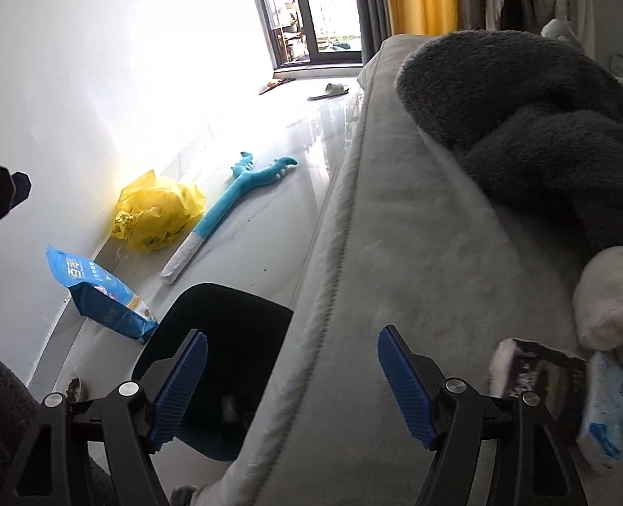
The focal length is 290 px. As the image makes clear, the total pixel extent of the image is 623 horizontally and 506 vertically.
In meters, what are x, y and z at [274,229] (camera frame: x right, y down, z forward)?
(-0.112, -0.073, 0.864)

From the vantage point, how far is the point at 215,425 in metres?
0.282

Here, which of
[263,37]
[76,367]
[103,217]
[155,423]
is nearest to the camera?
[155,423]

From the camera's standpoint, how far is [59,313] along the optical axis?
655mm

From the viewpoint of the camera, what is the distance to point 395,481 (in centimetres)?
10.1

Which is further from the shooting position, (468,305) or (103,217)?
(103,217)

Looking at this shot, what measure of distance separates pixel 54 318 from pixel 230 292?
2.560 ft

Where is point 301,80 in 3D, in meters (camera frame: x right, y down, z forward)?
(-0.053, -1.233, 1.777)

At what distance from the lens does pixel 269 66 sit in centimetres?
180.9

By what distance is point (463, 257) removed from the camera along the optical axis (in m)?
0.185

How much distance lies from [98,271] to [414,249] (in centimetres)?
74.3

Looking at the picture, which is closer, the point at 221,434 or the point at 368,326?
the point at 368,326

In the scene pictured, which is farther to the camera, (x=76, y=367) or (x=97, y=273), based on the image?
(x=76, y=367)

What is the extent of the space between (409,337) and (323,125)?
50.27 inches

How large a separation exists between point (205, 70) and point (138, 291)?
114.1cm

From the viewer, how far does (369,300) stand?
0.178 m

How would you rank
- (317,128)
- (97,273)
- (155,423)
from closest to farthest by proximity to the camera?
(155,423) < (97,273) < (317,128)

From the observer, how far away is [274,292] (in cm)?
72.1

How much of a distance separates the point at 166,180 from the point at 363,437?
1023 mm

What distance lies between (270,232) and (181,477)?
2.367 feet

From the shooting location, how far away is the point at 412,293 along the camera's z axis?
17.3cm

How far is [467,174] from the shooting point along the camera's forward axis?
0.741ft

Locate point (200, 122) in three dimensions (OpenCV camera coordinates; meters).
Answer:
(-0.545, -0.658, 1.241)
